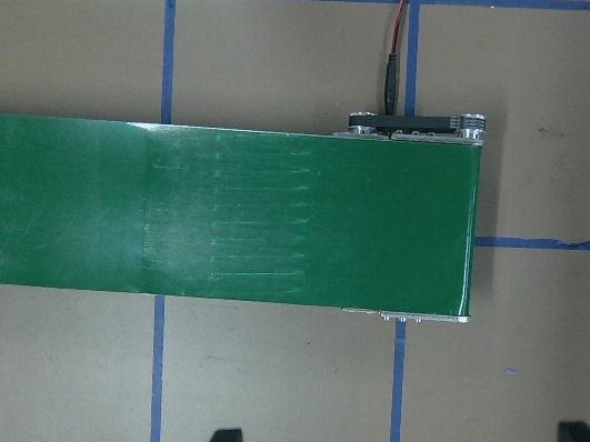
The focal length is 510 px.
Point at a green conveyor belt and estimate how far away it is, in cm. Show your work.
Location: (115, 206)
Endpoints: (229, 298), (240, 131)
Apparent span = √((240 − 229)² + (298 − 131)²) = 167 px
Physical span ≈ 14.4 cm
Depth = focal length × physical span / apparent span = 510 × 14.4 / 167 = 44.0 cm
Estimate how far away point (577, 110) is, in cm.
51.3
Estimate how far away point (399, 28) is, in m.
0.507
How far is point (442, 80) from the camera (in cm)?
51.1
